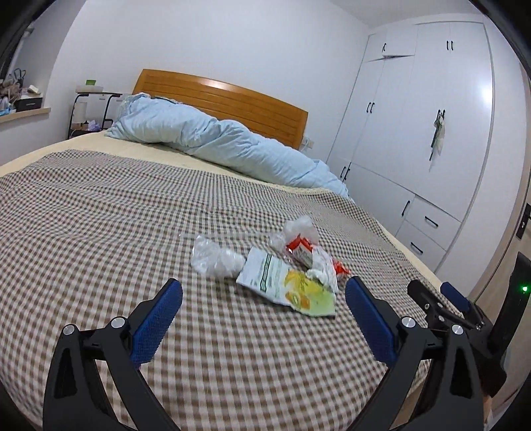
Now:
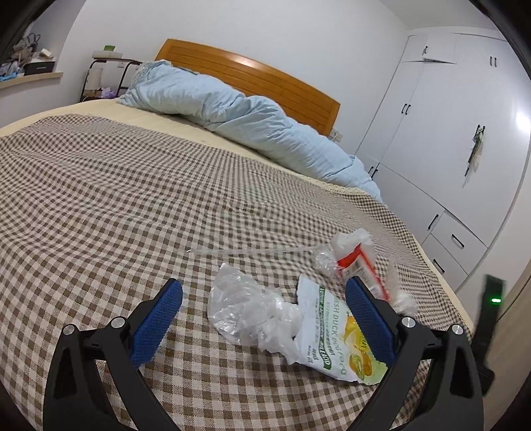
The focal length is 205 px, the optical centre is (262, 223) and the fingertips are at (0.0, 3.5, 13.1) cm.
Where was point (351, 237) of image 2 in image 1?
[296, 222]
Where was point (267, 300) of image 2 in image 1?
[222, 252]
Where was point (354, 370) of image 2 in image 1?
[289, 300]
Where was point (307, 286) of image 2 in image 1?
[257, 253]
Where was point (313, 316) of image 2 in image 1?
[258, 267]
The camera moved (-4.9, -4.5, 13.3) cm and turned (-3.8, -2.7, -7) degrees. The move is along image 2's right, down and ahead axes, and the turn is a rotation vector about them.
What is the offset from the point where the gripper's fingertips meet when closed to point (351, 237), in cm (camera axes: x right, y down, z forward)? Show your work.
Match in image 1: (296, 222)
Lens distortion: too large to triangulate
Depth by eye ≈ 31.5 cm
Right of the camera ≈ 14.6 cm
Down from the camera ≈ 2.4 cm
Offset = (right, down, depth) - fingertips = (14.6, 2.4, 31.5) - (0.0, 3.5, 13.1) = (14.6, -1.1, 18.4) cm
If I closed now, would that point be between the fingertips? no
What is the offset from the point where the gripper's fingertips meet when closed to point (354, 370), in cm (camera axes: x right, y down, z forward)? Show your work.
Match in image 1: (289, 300)
Lens distortion: too large to triangulate
Depth by eye ≈ 14.3 cm
Right of the camera ≈ 8.8 cm
Down from the camera ≈ 14.1 cm
Offset = (right, down, depth) - fingertips = (8.8, 14.1, 14.3) - (0.0, 3.5, 13.1) = (8.8, 10.6, 1.2) cm
If I closed now, would that point be between the fingertips? no
